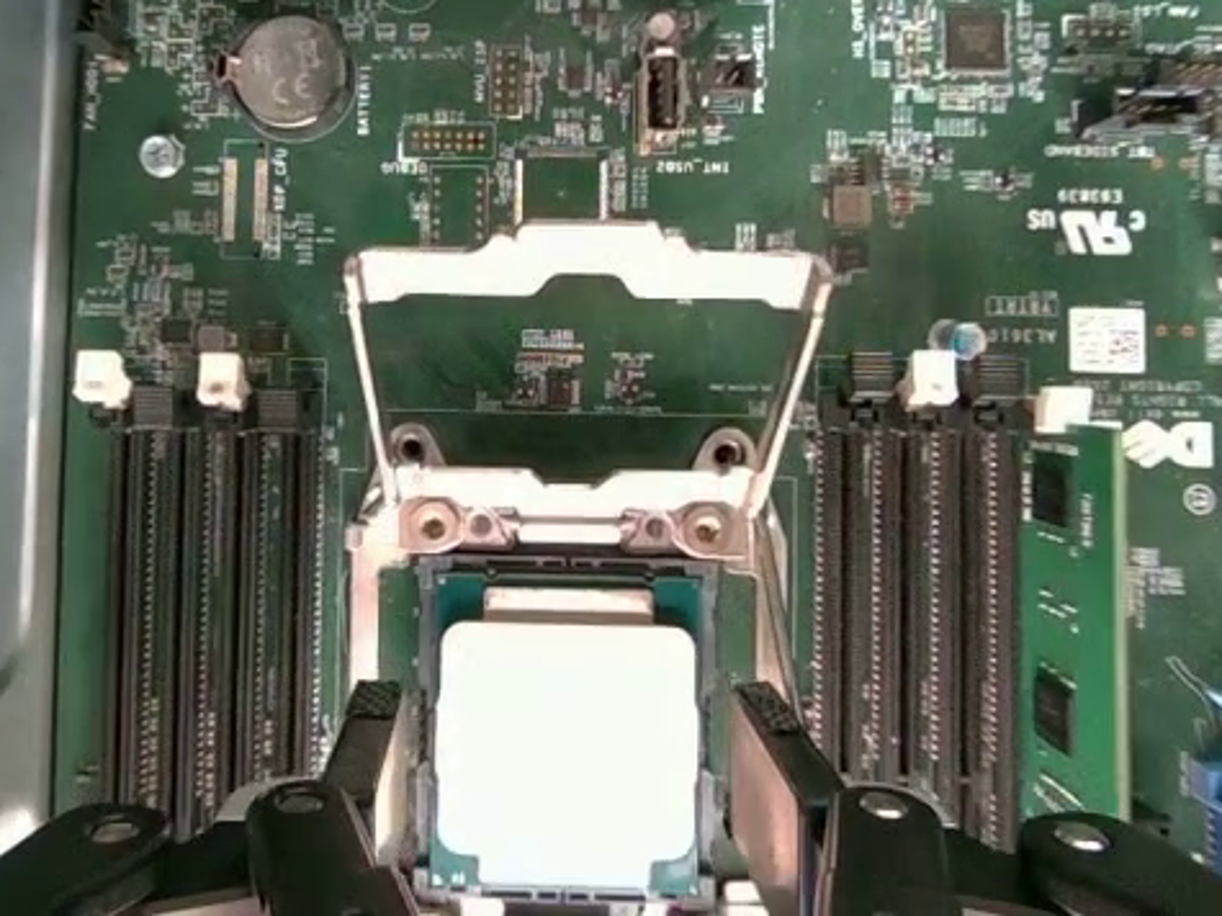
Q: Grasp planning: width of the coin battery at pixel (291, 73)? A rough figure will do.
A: 0.02 meters
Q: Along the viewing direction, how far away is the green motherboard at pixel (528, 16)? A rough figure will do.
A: 0.18 meters
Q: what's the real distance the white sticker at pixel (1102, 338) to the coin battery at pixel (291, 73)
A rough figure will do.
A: 0.15 meters
